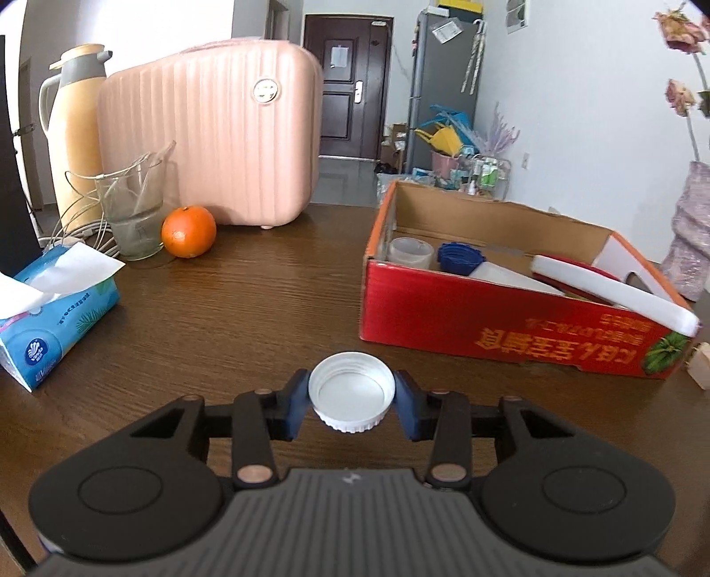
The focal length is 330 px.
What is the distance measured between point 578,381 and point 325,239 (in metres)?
0.31

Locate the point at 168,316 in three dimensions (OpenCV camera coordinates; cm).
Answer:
(-15.9, 1.8, 25.4)

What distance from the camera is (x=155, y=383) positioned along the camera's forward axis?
0.641ft

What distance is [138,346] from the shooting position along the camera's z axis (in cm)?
22.1

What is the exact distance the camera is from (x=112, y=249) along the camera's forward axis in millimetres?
337

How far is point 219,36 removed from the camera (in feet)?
5.79

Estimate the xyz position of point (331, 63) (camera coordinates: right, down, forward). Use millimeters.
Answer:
(-289, -3081, 3609)

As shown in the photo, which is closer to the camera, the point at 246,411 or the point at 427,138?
the point at 246,411

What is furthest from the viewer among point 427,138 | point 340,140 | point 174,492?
point 340,140

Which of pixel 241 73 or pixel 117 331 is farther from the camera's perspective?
pixel 241 73

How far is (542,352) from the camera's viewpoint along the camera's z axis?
22.2 centimetres

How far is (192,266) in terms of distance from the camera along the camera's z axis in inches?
12.71

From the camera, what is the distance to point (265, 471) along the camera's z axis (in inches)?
2.38

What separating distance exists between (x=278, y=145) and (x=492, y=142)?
7.164 ft

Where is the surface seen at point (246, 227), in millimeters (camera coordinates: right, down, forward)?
(-139, -90, 410)

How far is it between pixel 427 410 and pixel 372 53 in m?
4.69

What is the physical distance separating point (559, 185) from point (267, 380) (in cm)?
148.0

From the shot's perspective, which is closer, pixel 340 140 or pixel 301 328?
pixel 301 328

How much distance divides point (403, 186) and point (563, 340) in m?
0.27

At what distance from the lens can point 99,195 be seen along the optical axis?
0.929 feet

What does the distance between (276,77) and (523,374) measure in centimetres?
36.3

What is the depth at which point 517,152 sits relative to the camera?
163.2 centimetres

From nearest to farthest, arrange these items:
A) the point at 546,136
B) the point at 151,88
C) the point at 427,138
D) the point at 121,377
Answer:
1. the point at 121,377
2. the point at 151,88
3. the point at 546,136
4. the point at 427,138
